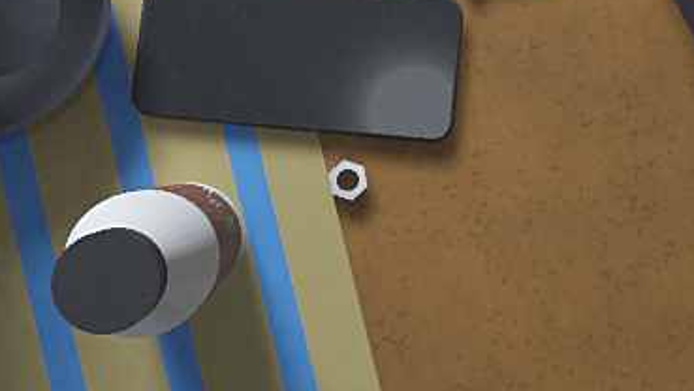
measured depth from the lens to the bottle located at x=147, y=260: 0.299m
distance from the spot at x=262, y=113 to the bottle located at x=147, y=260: 0.157m
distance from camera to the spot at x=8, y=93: 0.441m
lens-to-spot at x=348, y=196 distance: 0.447m
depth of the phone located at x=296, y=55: 0.443m
